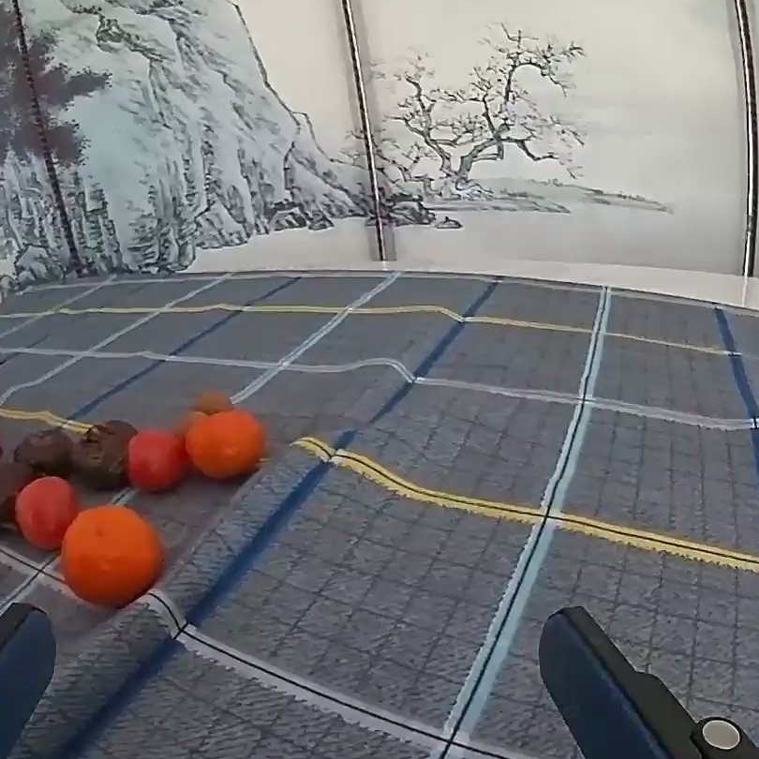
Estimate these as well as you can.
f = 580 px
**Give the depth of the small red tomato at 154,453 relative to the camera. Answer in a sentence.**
The range from the camera to the small red tomato at 154,453 is 27.1cm.

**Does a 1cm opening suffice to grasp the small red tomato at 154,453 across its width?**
No.

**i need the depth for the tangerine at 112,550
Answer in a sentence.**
The tangerine at 112,550 is at a depth of 20.3cm.

